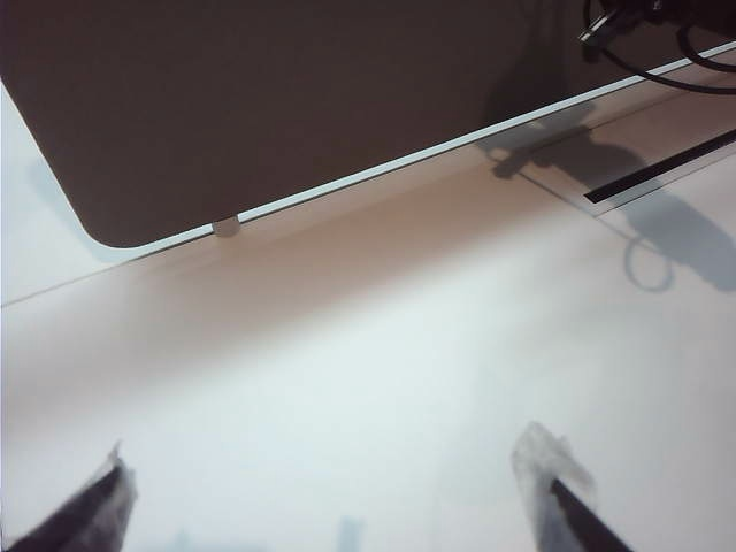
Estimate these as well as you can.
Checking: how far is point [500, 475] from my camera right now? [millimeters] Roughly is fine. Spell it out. Three hundred thirty-four millimetres.
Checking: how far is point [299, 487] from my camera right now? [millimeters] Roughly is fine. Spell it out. Three hundred twenty-six millimetres.
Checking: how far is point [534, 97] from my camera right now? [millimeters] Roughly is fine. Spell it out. Five hundred thirty-four millimetres.
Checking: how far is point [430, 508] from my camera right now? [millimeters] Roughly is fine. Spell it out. Three hundred twenty millimetres.
